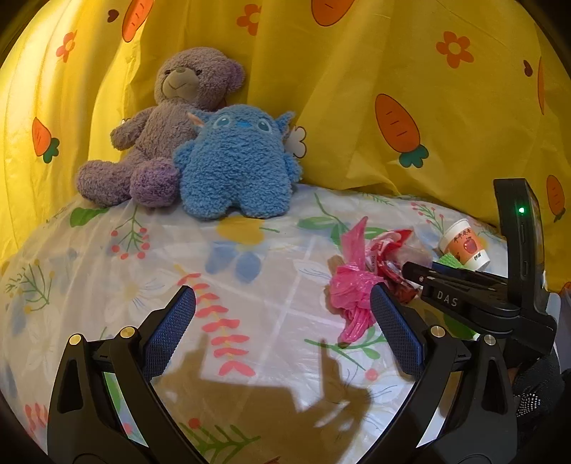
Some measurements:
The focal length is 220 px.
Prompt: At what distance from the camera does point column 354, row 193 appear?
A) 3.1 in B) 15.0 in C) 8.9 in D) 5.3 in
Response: B) 15.0 in

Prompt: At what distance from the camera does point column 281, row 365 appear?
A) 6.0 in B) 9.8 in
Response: A) 6.0 in

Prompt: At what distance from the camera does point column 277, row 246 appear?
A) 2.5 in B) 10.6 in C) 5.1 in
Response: B) 10.6 in

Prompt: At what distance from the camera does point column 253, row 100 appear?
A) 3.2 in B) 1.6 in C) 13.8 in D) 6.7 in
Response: C) 13.8 in

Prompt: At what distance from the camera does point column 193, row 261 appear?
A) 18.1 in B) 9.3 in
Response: B) 9.3 in

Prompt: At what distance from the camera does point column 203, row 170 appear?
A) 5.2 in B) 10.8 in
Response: B) 10.8 in

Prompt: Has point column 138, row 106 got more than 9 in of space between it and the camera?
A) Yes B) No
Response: A) Yes

